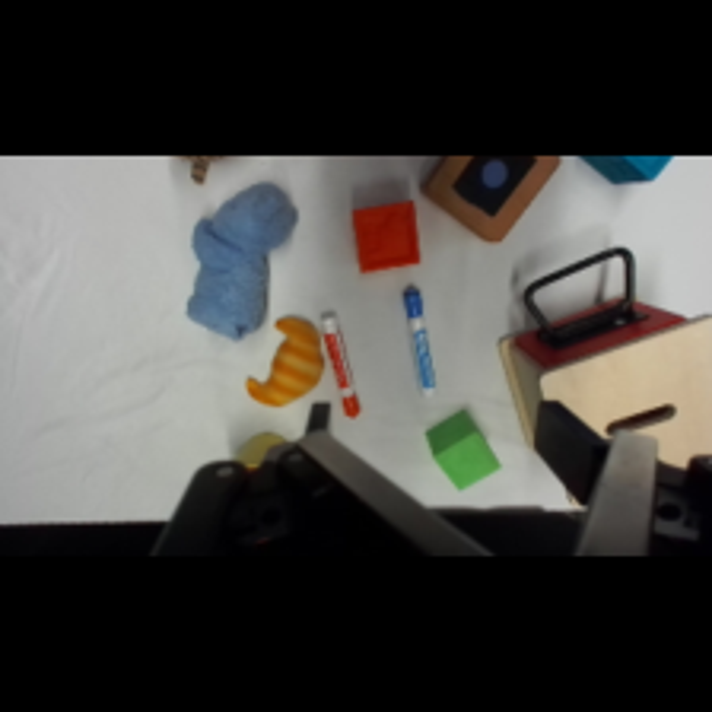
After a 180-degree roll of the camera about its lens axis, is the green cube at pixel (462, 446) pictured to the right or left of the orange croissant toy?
left
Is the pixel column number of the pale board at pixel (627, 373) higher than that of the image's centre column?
yes
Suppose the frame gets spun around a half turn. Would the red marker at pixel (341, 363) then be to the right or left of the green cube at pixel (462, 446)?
right
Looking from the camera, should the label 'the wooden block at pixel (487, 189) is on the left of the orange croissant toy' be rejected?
yes
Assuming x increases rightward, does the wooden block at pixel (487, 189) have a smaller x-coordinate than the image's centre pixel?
no
